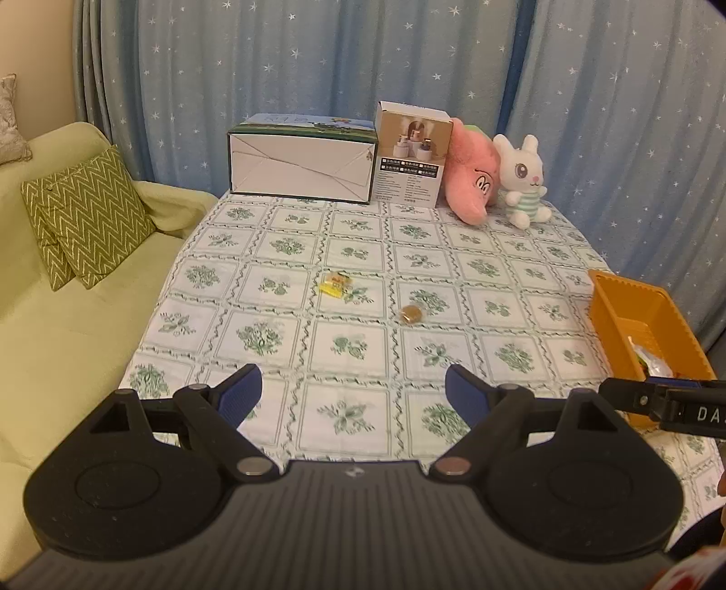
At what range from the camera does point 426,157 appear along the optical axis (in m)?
0.605

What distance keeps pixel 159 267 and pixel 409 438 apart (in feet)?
3.190

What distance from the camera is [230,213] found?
0.570 metres

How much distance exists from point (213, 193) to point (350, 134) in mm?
780

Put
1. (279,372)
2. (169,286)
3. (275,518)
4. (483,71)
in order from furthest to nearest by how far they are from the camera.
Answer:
1. (483,71)
2. (169,286)
3. (279,372)
4. (275,518)

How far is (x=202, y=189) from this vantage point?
3.822 ft

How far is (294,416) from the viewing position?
0.303m

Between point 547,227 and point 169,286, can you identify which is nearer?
point 169,286

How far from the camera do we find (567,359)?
0.386 metres

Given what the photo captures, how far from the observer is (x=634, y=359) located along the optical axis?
1.001ft

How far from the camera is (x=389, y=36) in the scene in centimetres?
70.1

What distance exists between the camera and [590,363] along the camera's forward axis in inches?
15.04

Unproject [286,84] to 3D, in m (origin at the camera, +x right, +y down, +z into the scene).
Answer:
(-0.194, -0.580, 0.836)

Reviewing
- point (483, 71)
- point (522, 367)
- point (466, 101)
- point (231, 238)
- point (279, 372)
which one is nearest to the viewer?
point (279, 372)

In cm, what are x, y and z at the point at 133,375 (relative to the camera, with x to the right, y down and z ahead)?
(-23.7, 9.5, 30.0)

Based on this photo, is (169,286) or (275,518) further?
(169,286)

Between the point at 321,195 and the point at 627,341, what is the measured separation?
57.3 centimetres

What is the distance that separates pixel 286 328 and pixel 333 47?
2.659ft

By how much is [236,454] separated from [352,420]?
0.860 ft

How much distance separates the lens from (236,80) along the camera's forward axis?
867mm

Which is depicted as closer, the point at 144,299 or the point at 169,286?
the point at 169,286

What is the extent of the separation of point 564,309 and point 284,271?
1.431ft

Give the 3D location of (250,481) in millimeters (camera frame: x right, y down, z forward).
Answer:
(-20, 37, 55)
